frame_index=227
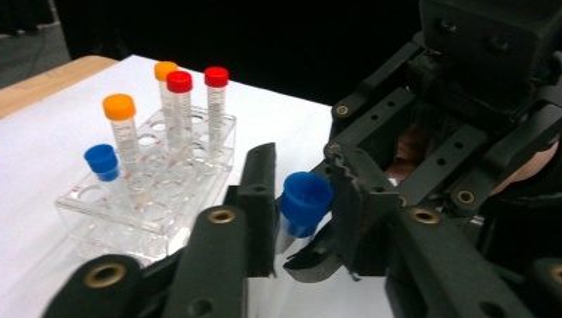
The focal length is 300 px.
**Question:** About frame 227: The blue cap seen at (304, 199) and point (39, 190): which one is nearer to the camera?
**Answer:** blue cap seen at (304, 199)

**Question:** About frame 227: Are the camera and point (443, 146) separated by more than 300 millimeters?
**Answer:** no

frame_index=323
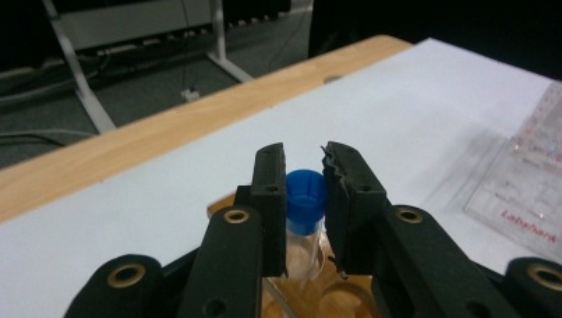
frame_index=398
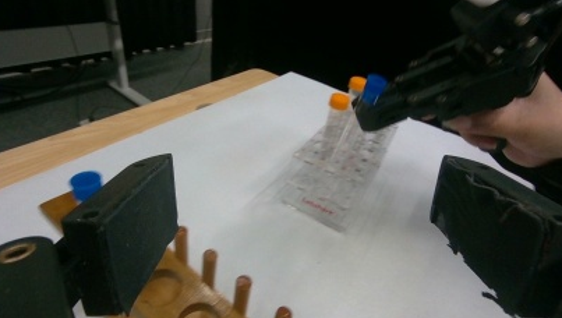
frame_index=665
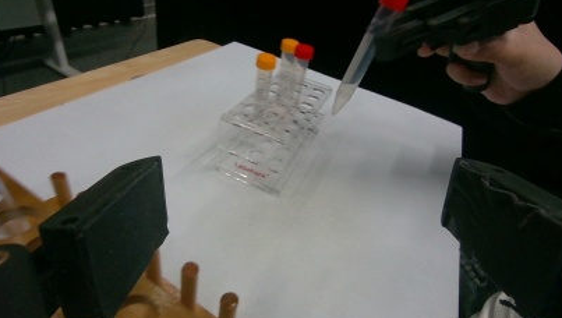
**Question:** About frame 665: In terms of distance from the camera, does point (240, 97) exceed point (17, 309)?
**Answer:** yes

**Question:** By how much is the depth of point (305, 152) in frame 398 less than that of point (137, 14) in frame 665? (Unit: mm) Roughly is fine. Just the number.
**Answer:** 2087

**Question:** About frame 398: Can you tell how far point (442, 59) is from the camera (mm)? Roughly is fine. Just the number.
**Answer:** 271

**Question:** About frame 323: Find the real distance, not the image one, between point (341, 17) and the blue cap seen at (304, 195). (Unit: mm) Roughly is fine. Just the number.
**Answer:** 1520

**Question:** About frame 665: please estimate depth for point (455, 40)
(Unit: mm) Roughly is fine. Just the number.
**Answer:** 253

